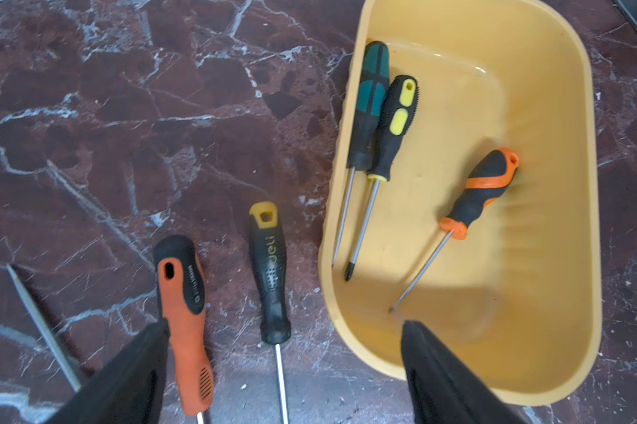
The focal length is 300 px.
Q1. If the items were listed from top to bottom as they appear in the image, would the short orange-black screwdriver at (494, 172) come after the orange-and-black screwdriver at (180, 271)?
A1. no

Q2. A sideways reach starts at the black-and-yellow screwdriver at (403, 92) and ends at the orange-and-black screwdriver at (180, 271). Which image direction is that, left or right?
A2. left

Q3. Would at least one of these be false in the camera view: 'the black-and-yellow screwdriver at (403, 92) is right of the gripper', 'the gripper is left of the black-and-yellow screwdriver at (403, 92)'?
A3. no

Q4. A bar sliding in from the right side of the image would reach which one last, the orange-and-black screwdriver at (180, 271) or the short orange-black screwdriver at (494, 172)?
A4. the orange-and-black screwdriver

